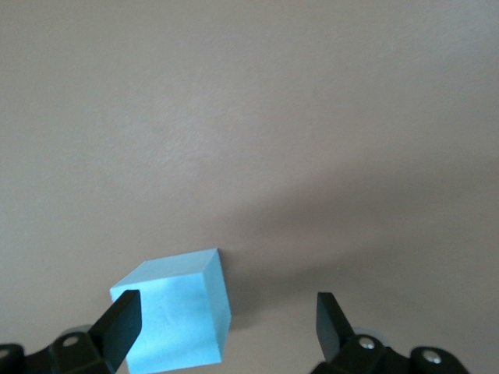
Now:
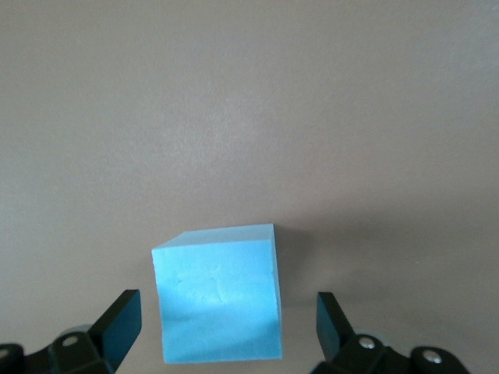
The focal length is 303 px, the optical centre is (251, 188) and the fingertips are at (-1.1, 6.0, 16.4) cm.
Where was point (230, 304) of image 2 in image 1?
[177, 324]
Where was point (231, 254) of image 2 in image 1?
[173, 286]
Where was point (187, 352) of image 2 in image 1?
[147, 367]
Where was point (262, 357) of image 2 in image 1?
[205, 363]
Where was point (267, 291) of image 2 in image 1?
[204, 313]
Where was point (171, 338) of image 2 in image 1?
[133, 355]
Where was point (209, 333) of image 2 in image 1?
[162, 348]
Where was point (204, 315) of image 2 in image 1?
[157, 336]
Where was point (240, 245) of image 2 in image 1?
[180, 279]
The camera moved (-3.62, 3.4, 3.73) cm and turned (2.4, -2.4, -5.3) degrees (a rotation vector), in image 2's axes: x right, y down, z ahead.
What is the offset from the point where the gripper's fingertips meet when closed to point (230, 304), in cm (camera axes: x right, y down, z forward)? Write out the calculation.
Match in image 1: (177, 324)
Lens distortion: small
Corrected for the turn = (177, 324) rotated by (-2.4, 2.4, 5.3) degrees = (176, 331)
Disparity in x = 176 − 230 = -54 px
Pixels from centre = 176 − 251 = -75 px
Depth = (focal length × move right − pixels from centre × move ahead) / disparity = (303 × (-3.62) − (-75) × 3.73) / (-54) = (-1096.86 − (-279.75)) / (-54) = -817.11 / (-54) = 15.1 cm
Right of the camera = (x − centre x) × depth / focal length = (230 − 251) × 15.1 / 303 = -1.0 cm
Down from the camera = (y − centre y) × depth / focal length = (304 − 188) × 15.1 / 303 = 5.8 cm
From the fingertips = (right, down, depth) − fingertips = (-1.0, 5.8, 15.1) − (-1.1, 6.0, 16.4) = (0.1, -0.2, -1.3) cm
Is that point where the fingertips would close? yes
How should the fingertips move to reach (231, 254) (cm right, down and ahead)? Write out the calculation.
Match in image 1: (173, 286)
Lens distortion: small
Corrected for the turn = (173, 286) rotated by (-2.4, 2.4, 5.3) degrees = (176, 292)
Disparity in x = 176 − 231 = -55 px
Pixels from centre = 176 − 251 = -75 px
Depth = (focal length × move right − pixels from centre × move ahead) / disparity = (303 × (-3.62) − (-75) × 3.73) / (-55) = (-1096.86 − (-279.75)) / (-55) = -817.11 / (-55) = 14.9 cm
Right of the camera = (x − centre x) × depth / focal length = (231 − 251) × 14.9 / 303 = -1.0 cm
Down from the camera = (y − centre y) × depth / focal length = (254 − 188) × 14.9 / 303 = 3.2 cm
From the fingertips = (right, down, depth) − fingertips = (-1.0, 3.2, 14.9) − (-1.1, 6.0, 16.4) = (0.1, -2.8, -1.5) cm
Is that point where the fingertips would close? no
